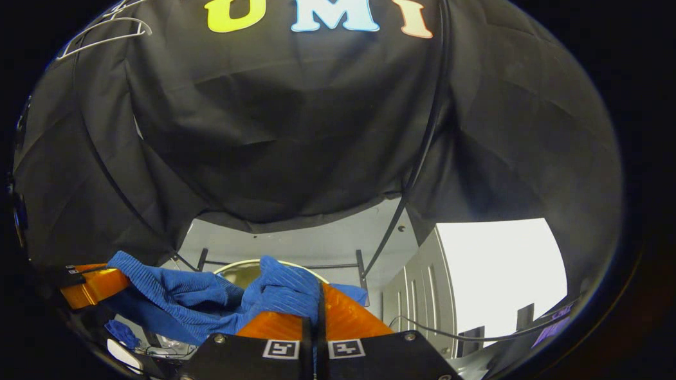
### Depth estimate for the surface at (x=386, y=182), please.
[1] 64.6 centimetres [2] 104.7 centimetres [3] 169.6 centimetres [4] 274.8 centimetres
2

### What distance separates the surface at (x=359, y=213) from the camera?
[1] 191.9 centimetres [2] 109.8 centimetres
2

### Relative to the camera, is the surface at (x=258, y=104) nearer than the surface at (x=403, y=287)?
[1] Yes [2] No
2

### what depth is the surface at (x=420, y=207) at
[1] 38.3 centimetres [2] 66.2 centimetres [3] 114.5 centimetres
3

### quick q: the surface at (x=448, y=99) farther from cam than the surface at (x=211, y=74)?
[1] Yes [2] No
1

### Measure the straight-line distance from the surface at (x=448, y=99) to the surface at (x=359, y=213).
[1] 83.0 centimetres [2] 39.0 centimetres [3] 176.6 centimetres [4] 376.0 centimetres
1

